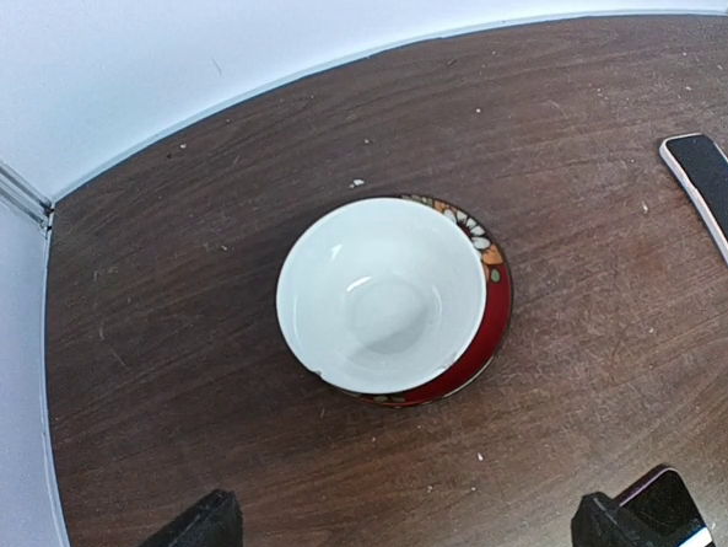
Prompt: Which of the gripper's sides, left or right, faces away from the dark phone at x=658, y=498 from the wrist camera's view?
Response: left

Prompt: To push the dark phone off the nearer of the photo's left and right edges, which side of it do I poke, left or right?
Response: left

